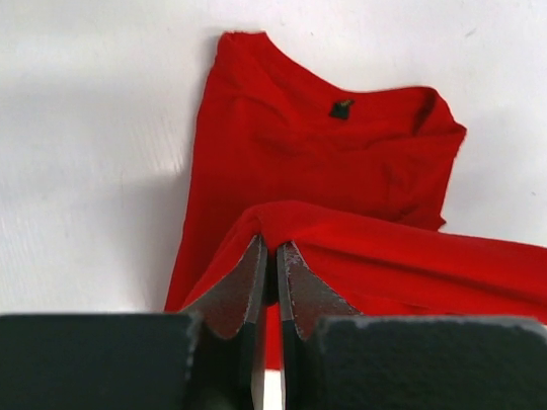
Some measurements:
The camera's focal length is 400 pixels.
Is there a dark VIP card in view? no
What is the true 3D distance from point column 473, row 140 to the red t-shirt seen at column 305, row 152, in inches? about 6.3 inches
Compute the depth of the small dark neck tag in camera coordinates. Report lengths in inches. about 11.7 inches
